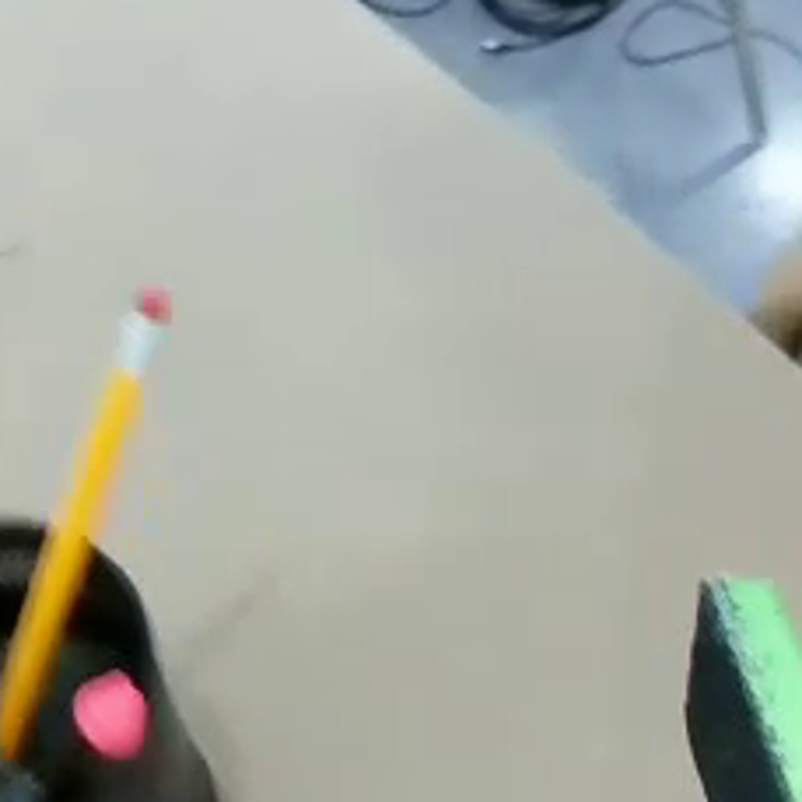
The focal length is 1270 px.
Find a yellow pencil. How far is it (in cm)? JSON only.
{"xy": [68, 555], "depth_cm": 25.8}
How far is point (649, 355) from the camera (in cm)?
40.9
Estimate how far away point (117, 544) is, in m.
0.38
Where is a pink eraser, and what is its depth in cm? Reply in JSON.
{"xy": [106, 712], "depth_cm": 21.3}
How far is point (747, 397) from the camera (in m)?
0.40
